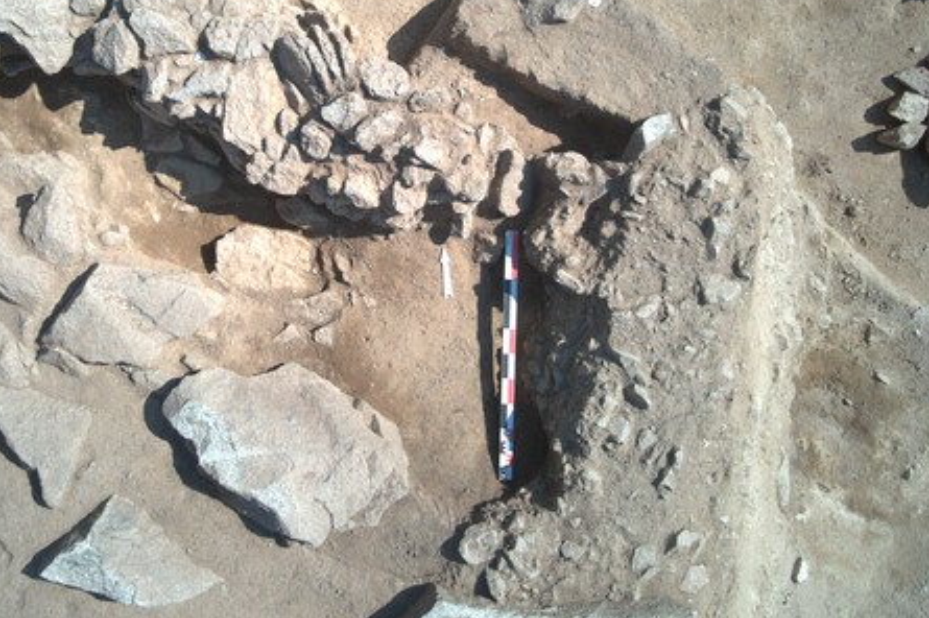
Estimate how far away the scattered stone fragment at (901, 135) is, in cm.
363.1
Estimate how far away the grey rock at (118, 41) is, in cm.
296.7
